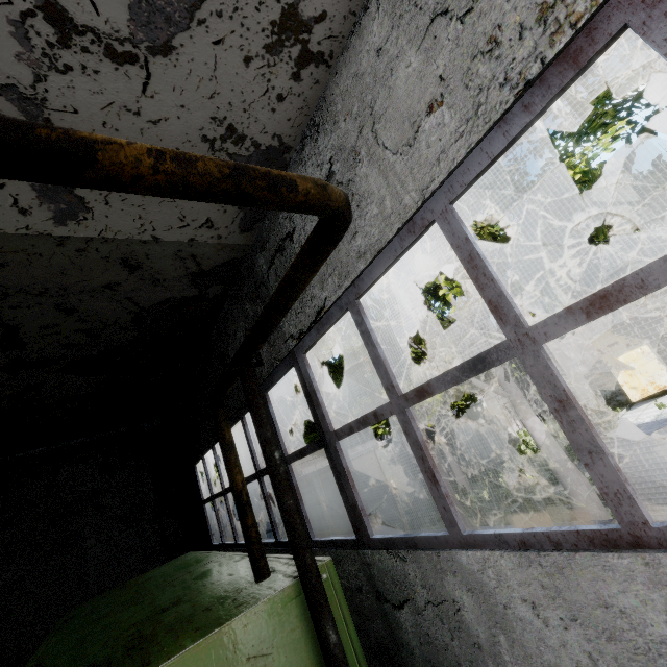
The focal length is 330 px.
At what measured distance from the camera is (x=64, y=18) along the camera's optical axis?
7.43 feet

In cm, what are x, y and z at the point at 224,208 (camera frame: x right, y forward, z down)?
(-139, 426, -159)

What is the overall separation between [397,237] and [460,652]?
11.6 ft

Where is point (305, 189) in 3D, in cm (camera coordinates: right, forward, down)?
(-9, 113, -49)

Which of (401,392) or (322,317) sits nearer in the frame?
(401,392)

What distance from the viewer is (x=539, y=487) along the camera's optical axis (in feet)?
38.6

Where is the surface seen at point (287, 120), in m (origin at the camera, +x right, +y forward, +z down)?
(-0.49, 3.51, -2.24)

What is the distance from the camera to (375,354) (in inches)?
128

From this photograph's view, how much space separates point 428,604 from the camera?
119 inches

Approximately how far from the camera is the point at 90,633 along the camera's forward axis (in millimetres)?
3246

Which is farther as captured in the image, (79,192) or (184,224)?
(184,224)

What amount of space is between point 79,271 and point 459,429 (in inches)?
723

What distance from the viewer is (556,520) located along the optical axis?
9.06m

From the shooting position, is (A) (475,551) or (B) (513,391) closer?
(A) (475,551)

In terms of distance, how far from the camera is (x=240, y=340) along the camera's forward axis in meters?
5.93

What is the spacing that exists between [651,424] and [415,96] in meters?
18.1

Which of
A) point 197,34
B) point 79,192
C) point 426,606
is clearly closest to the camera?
point 197,34

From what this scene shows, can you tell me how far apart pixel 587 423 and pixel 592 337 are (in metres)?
21.4

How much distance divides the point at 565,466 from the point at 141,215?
30.5 ft

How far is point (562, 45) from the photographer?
1777 millimetres

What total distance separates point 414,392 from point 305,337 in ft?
5.77

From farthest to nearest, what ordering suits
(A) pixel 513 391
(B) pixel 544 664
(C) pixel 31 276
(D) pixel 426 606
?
(A) pixel 513 391, (C) pixel 31 276, (D) pixel 426 606, (B) pixel 544 664

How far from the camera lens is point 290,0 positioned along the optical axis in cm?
263
